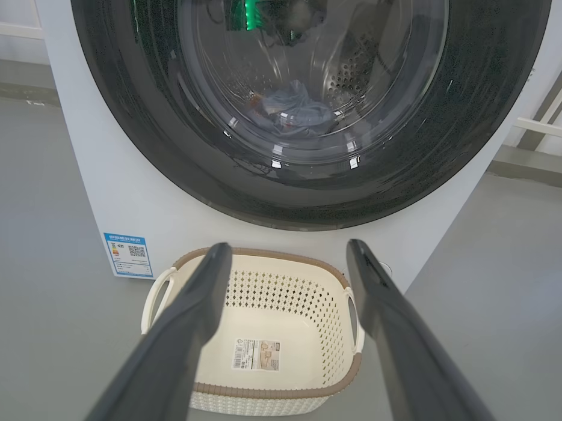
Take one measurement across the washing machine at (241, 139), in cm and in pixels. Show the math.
True span: about 59.0 cm
Opposite edges: (71, 139), (502, 139)
Apparent span = 502 - 71 = 431 px
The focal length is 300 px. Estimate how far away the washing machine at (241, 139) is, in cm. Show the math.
Depth = focal length * true span / apparent span = 300 * 59.0 / 431 = 41.1 cm
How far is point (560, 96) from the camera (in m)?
1.14
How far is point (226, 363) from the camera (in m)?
0.49
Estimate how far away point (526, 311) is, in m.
0.69
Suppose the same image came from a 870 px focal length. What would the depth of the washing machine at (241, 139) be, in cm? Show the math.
Depth = focal length * true span / apparent span = 870 * 59.0 / 431 = 119.1 cm
